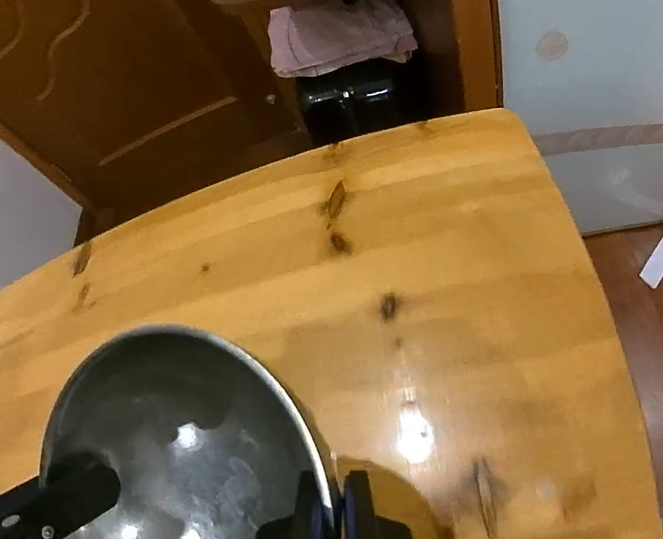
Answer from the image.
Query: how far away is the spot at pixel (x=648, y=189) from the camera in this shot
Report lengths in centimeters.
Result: 82.3cm
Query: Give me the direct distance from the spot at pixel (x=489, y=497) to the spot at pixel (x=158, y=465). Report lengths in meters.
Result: 0.180m
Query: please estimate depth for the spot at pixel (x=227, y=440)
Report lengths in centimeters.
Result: 13.5cm
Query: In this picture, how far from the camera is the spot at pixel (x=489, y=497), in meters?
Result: 0.214m
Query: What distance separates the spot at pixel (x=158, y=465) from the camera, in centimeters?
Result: 13.8cm
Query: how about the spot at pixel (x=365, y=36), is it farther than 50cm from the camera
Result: Yes
